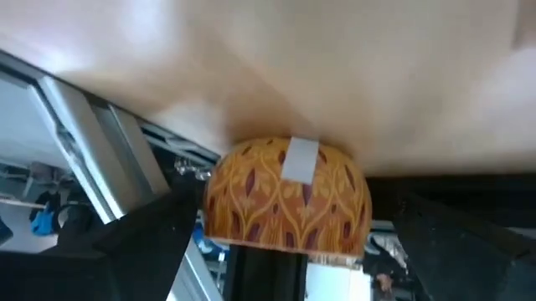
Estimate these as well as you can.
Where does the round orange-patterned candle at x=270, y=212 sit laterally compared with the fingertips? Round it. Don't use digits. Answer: one centimetre left
